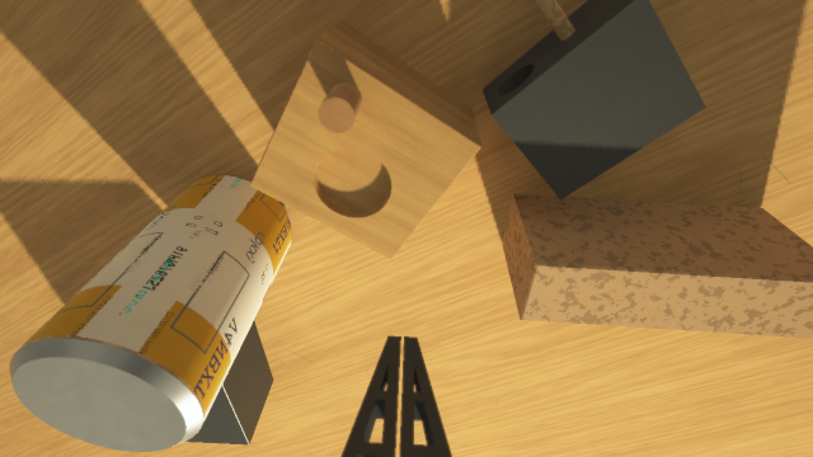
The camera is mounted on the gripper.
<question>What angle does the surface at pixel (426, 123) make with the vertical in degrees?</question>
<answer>90°</answer>
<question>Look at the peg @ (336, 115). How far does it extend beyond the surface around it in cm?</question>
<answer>1.8 cm</answer>
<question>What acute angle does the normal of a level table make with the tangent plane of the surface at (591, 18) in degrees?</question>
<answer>0°</answer>
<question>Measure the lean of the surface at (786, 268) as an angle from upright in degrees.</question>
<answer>0°</answer>
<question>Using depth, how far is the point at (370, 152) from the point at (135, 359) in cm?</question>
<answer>10.8 cm</answer>
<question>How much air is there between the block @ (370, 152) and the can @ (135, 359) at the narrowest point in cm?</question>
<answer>2.8 cm</answer>
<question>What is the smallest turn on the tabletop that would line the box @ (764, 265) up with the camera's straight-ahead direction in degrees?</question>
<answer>87°</answer>
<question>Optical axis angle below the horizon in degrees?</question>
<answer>55°</answer>
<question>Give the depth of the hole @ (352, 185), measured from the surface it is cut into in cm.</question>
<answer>0.6 cm</answer>
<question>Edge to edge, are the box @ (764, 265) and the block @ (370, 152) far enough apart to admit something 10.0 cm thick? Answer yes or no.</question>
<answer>no</answer>
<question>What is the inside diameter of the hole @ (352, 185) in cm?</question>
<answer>3.3 cm</answer>
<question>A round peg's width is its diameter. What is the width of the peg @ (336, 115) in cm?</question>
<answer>1.2 cm</answer>
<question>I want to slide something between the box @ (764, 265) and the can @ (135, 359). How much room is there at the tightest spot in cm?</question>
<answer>12.5 cm</answer>
